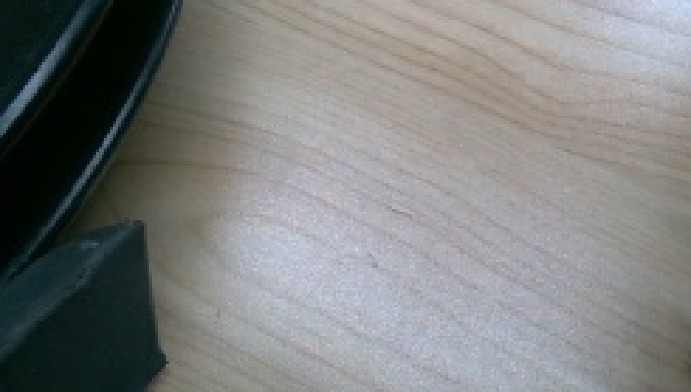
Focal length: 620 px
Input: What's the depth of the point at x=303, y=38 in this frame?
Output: 131 millimetres
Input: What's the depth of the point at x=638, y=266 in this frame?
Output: 102 millimetres
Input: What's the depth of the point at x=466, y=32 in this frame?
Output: 129 millimetres
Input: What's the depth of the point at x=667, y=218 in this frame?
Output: 106 millimetres
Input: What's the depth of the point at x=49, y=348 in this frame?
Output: 65 millimetres
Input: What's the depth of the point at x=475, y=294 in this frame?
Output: 101 millimetres
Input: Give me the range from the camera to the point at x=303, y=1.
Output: 136 millimetres
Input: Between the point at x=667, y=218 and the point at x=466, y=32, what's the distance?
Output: 55 millimetres
